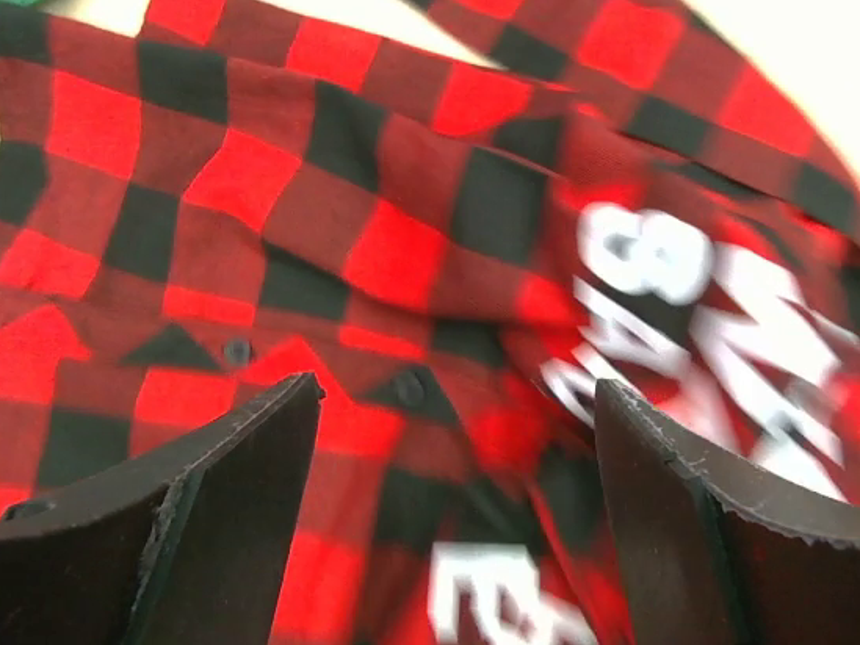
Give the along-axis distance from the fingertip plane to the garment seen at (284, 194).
128 millimetres
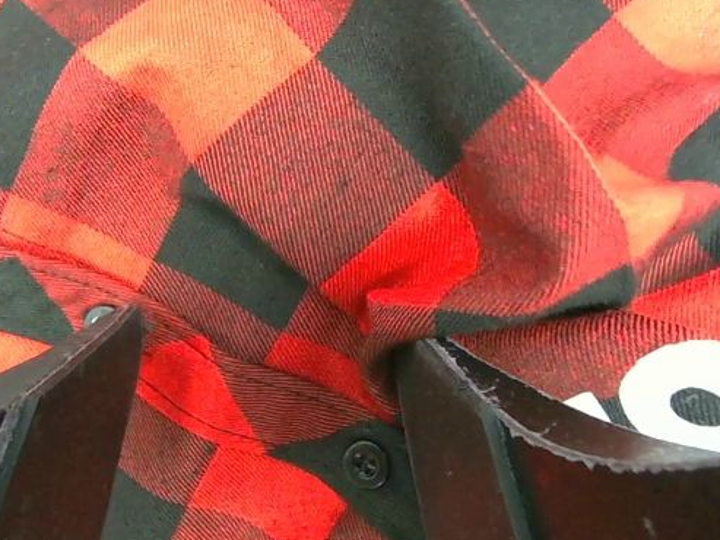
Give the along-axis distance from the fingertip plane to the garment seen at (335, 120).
24 millimetres
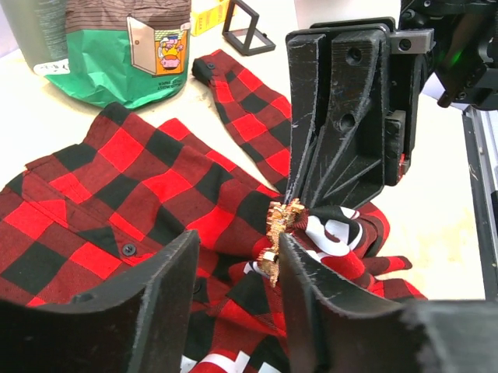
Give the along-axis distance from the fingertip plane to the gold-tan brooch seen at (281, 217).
14 millimetres
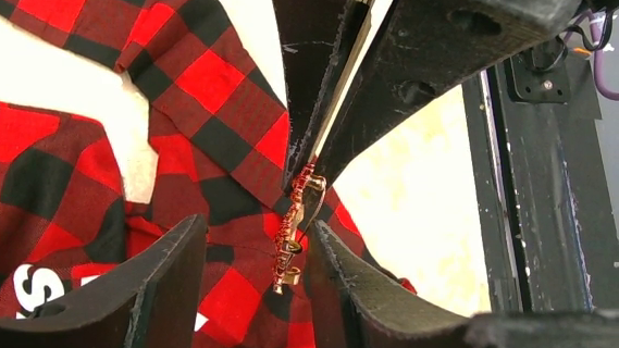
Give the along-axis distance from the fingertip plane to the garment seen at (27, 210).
67 millimetres
